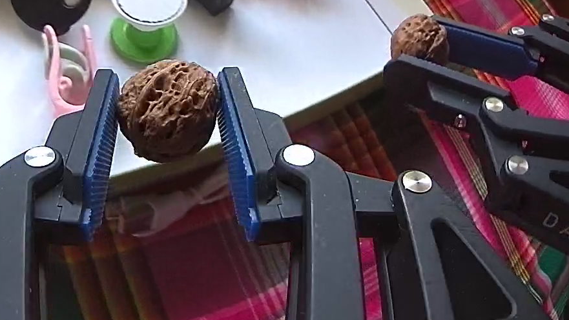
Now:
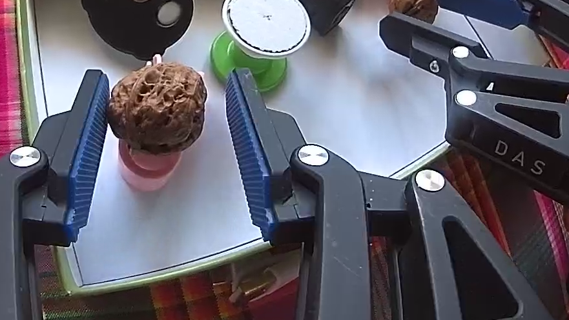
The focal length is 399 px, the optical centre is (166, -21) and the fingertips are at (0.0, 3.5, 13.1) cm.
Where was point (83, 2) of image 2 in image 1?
out of view
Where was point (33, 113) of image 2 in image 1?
out of view
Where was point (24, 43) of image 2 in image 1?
out of view
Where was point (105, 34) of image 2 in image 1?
[23, 16]
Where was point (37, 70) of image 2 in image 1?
out of view
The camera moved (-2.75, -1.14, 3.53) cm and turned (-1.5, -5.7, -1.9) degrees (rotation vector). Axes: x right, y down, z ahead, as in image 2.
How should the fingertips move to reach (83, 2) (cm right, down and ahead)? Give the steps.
Match in image 1: out of view, so can't triangulate
Depth ≈ 16.7 cm
Right of the camera = (x − centre x) × depth / focal length = (83 − 166) × 16.7 / 399 = -3.5 cm
Down from the camera = (y − centre y) × depth / focal length = (2 − (-21)) × 16.7 / 399 = 1.0 cm
Offset = (right, down, depth) − fingertips = (-3.5, 1.0, 16.7) − (0.0, 3.5, 13.1) = (-3.5, -2.5, 3.6) cm
If I closed now, would that point be between the fingertips? no
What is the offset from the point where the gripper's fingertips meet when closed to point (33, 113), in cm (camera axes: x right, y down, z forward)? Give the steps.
Match in image 1: out of view, so can't triangulate
Depth ≈ 11.3 cm
Right of the camera ≈ -4.1 cm
Down from the camera ≈ 4.1 cm
Offset = (right, down, depth) − fingertips = (-4.1, 4.1, 11.3) − (0.0, 3.5, 13.1) = (-4.1, 0.6, -1.8) cm
If I closed now, would that point be between the fingertips? maybe
